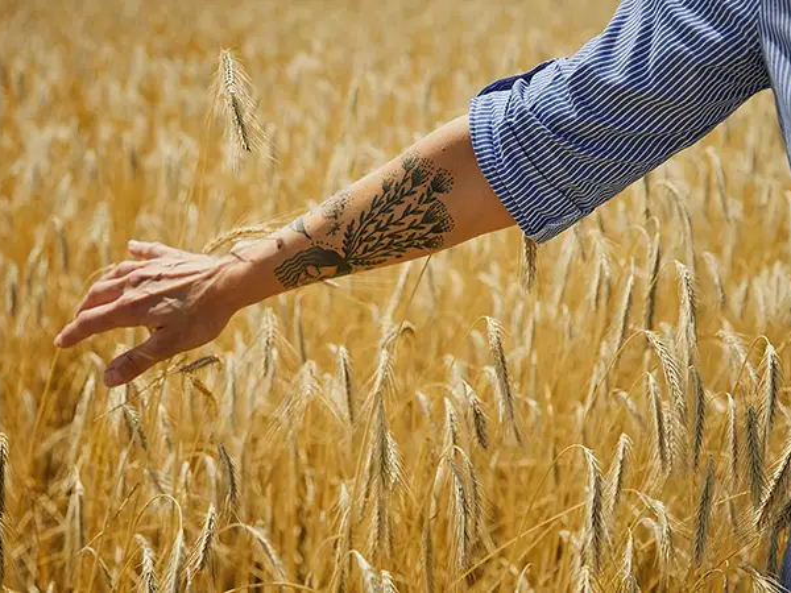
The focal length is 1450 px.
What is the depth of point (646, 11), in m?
1.129
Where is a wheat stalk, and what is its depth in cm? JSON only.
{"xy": [502, 378], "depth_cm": 134.9}
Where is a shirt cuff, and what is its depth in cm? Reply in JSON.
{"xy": [517, 166], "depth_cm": 117.3}
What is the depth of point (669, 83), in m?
1.109
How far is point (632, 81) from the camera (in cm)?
111.8
